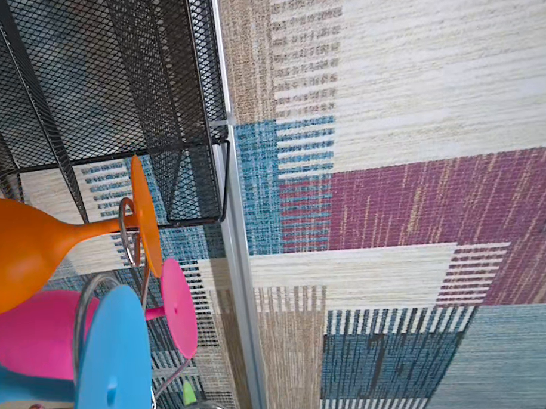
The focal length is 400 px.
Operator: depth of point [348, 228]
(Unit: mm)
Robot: Estimated at 603 mm.
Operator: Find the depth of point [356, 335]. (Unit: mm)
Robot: That's 778 mm.
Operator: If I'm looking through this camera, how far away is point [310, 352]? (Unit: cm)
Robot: About 81.0 cm.
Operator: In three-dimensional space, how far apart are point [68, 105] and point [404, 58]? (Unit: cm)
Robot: It's about 35.1 cm.
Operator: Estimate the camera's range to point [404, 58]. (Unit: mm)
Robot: 462 mm.
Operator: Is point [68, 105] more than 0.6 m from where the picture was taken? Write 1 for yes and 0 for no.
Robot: 0
